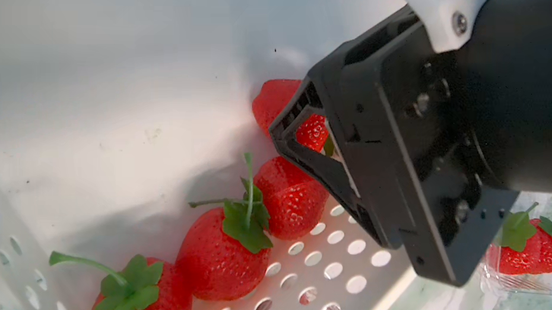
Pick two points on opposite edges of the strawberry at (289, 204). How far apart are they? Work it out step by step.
Actual span ≈ 3.7 cm
Endpoints: (253, 179), (316, 223)
Span in pixels = sqrt((316 - 253)^2 + (223 - 179)^2) = 77 px
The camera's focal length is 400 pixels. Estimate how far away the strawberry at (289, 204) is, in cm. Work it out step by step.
Depth = focal length * actual span / span in pixels = 400 * 3.7 / 77 = 19.2 cm
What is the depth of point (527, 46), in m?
0.100
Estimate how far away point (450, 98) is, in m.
0.117
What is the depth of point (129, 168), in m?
0.183
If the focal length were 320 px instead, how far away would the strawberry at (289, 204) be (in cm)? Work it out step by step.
Depth = focal length * actual span / span in pixels = 320 * 3.7 / 77 = 15.4 cm
